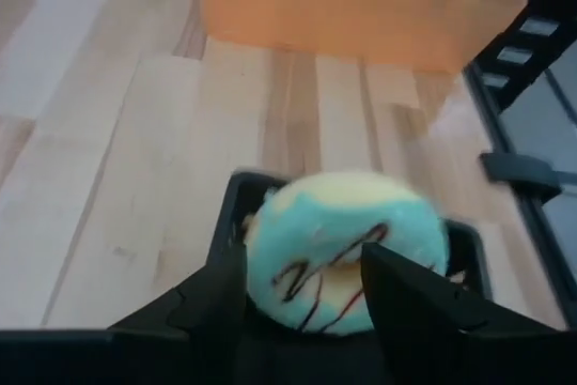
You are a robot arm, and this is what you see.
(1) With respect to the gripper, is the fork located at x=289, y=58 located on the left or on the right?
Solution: Not in the image
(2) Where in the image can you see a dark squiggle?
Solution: x=344, y=251
